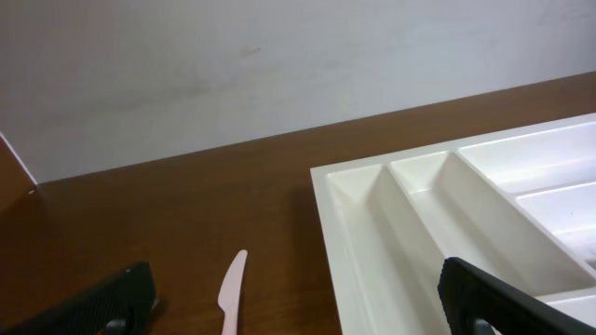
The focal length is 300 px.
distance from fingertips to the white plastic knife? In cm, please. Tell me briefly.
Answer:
Around 23.7 cm, I'd say.
